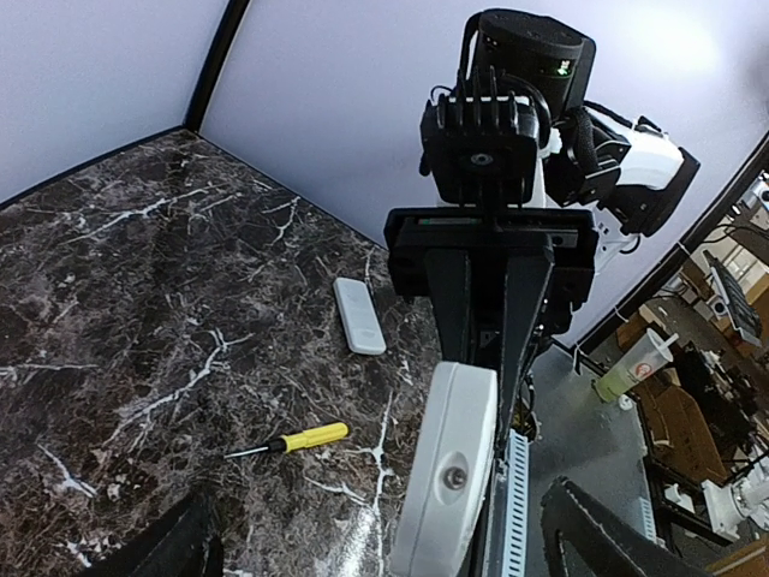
Operator: The yellow-handled screwdriver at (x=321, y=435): left or right of the hand? Tell me briefly.
Robot: Left, as far as I can tell.
Operator: The yellow-handled screwdriver: how far in front of the fingers, along the direction the hand points? Use inches. Tell me briefly.
Robot: 10.2 inches more.
